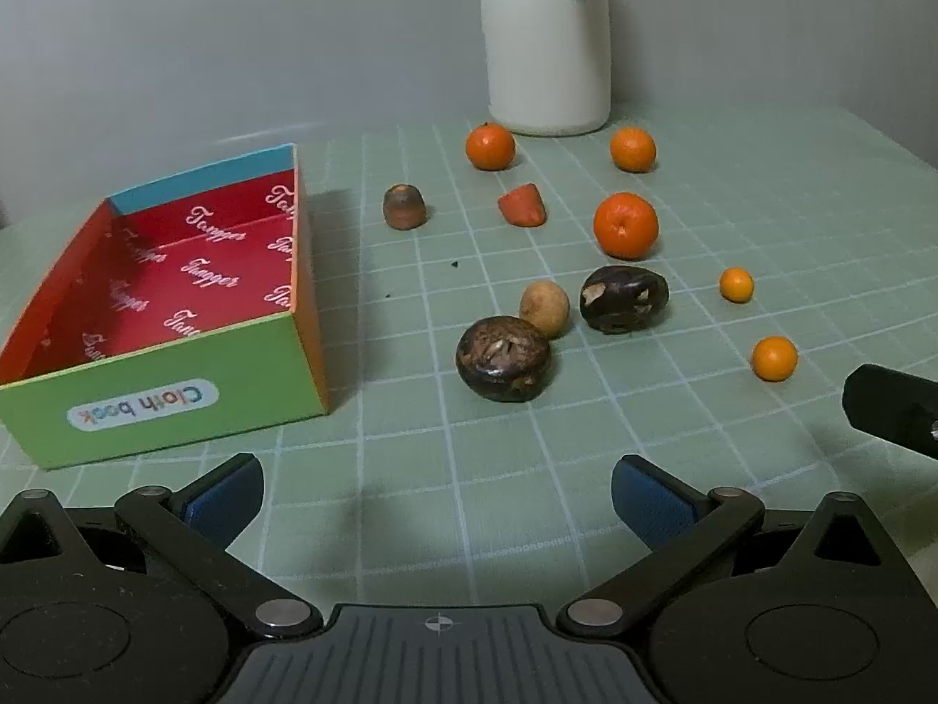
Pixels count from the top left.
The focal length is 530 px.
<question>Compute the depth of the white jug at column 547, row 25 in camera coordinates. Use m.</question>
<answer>0.417</answer>
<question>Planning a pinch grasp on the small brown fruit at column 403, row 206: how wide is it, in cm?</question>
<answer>3.0</answer>
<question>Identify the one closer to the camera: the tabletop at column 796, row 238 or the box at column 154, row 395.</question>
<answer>box</answer>
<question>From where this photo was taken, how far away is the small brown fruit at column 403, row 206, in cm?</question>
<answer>36.0</answer>
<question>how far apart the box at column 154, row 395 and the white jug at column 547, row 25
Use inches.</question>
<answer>16.9</answer>
